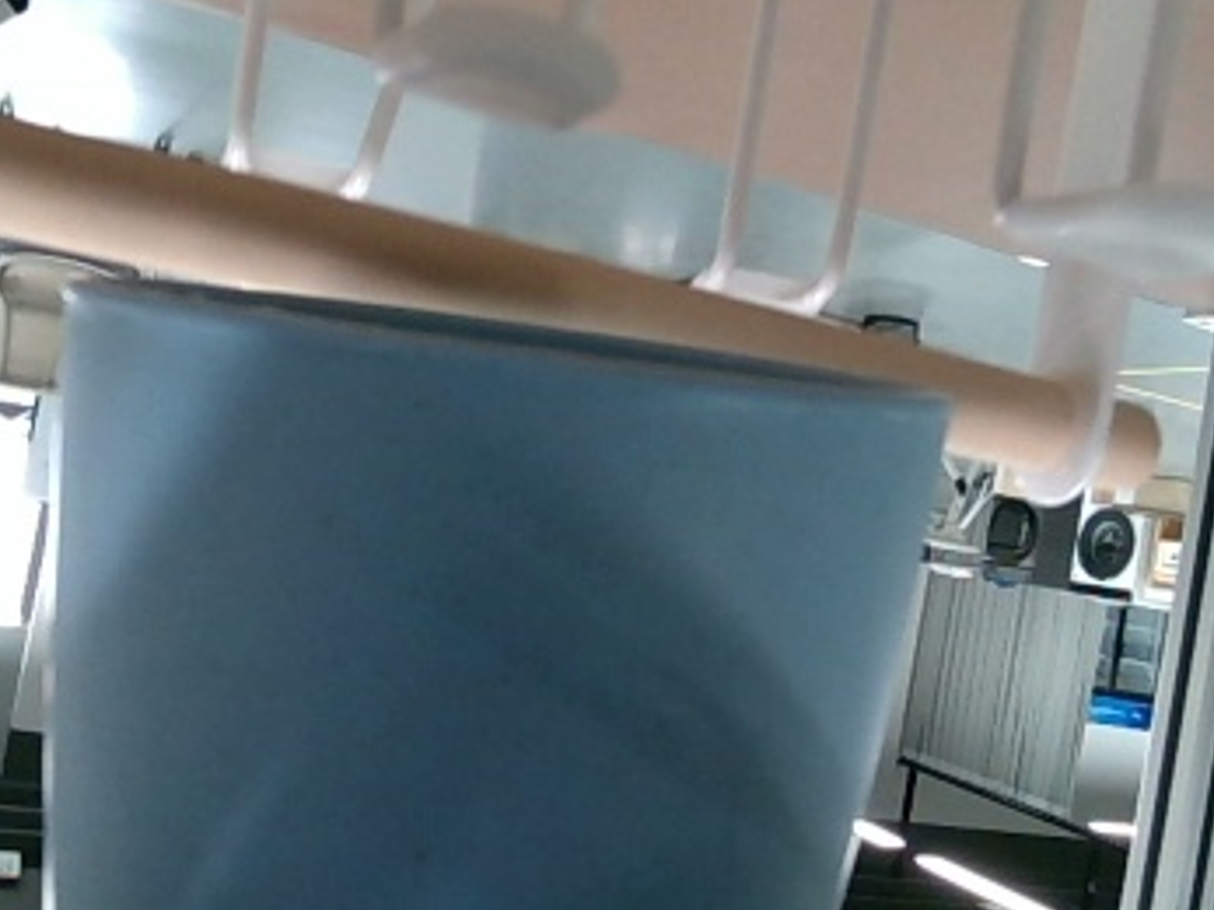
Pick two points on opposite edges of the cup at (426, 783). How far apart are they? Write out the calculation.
Physical size ≈ 6.4 cm
Edges: (48, 765), (859, 805)
Apparent size = √((859 - 48)² + (805 - 765)²) = 812 px
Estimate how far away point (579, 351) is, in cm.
9.2
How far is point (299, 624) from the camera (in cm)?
9.3
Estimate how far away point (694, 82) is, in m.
0.565
